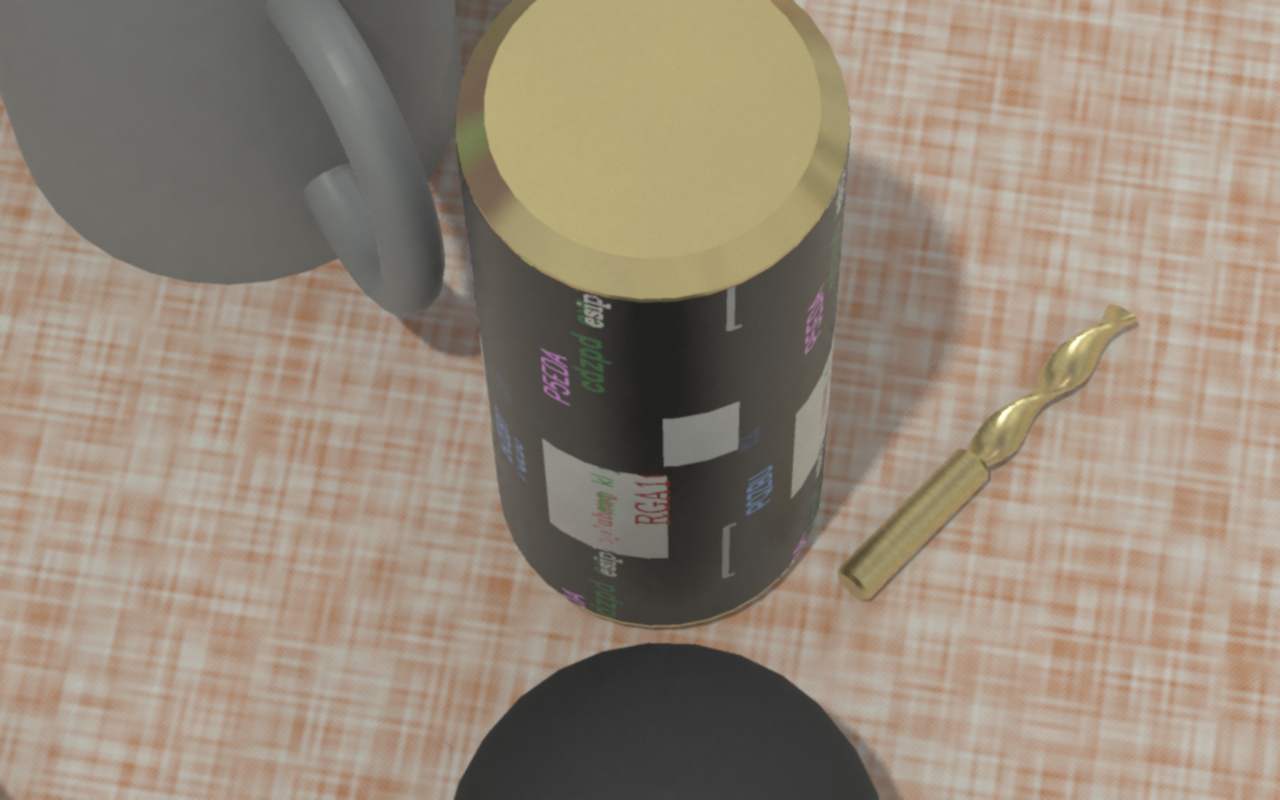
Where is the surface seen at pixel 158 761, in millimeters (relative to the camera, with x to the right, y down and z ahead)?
(-77, 58, 620)

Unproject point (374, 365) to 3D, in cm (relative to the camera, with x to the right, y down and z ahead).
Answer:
(-4.4, -0.6, 64.7)

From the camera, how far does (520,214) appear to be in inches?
20.06

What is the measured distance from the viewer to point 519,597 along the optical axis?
63.0 centimetres

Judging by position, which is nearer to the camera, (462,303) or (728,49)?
(728,49)

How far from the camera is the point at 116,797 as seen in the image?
0.618 meters

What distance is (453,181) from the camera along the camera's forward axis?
660 mm

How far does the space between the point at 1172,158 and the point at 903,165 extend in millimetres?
46

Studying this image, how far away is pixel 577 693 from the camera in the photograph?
1.845 ft

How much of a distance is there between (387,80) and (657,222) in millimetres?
119

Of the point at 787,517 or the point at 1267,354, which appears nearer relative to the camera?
the point at 787,517

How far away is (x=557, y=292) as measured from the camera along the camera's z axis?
20.22 inches

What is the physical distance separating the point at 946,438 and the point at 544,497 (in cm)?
8.3

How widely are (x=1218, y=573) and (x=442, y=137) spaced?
0.150 m

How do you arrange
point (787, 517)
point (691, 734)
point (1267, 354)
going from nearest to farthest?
point (691, 734)
point (787, 517)
point (1267, 354)

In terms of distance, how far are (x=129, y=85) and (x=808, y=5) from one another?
0.138m

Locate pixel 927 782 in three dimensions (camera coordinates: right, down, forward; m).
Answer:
(0.046, 0.061, 0.617)

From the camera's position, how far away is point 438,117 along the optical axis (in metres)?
0.650

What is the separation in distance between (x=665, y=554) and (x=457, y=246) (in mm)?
87

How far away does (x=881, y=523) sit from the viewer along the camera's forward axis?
24.98 inches

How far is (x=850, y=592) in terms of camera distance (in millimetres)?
629

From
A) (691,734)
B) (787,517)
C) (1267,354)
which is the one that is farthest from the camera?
(1267,354)
